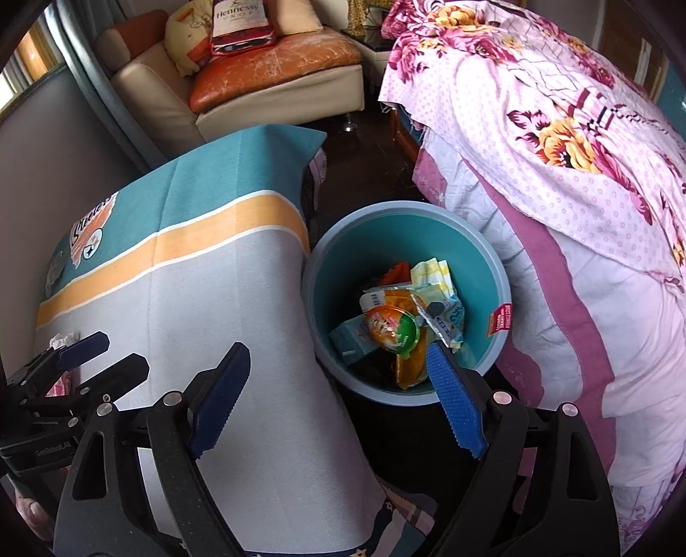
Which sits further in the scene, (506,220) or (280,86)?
(280,86)

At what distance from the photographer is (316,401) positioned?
190 millimetres

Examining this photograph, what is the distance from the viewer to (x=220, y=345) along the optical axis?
0.209 m

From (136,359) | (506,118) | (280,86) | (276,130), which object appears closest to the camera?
(136,359)

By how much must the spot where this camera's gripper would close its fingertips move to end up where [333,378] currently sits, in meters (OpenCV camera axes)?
(-0.006, 0.064, 0.115)

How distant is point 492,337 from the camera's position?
9.55 inches

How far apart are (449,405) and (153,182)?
1.513 ft

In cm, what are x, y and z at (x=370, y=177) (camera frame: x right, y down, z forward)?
(11.7, -36.9, 93.4)

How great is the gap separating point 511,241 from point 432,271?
0.132 m

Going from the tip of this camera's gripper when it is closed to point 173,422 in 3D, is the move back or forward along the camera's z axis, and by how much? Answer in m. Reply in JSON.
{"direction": "back", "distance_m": 0.072}

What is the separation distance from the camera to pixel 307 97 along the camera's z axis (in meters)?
0.784

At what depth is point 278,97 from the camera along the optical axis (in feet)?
2.465

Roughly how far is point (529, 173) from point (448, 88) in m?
0.188

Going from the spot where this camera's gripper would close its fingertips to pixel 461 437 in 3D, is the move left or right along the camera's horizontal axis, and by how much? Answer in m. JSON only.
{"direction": "right", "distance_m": 0.040}

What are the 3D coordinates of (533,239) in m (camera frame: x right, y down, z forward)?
(0.255, -0.048, 0.275)

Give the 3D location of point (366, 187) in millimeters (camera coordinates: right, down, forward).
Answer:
(102, -324, 921)

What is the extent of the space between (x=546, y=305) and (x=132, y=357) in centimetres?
42.2

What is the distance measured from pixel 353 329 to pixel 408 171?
77.6 cm

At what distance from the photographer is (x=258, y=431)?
0.176 meters

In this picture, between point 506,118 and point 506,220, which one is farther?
point 506,220

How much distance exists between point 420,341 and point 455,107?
336 millimetres

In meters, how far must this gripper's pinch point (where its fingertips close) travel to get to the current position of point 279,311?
0.101

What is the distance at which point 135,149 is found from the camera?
25.52 inches

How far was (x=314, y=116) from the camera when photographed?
87.6cm

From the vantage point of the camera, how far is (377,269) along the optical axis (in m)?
0.412

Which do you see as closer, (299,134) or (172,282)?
(172,282)

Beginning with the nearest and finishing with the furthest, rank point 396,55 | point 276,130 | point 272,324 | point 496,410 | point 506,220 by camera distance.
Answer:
point 496,410, point 272,324, point 506,220, point 276,130, point 396,55
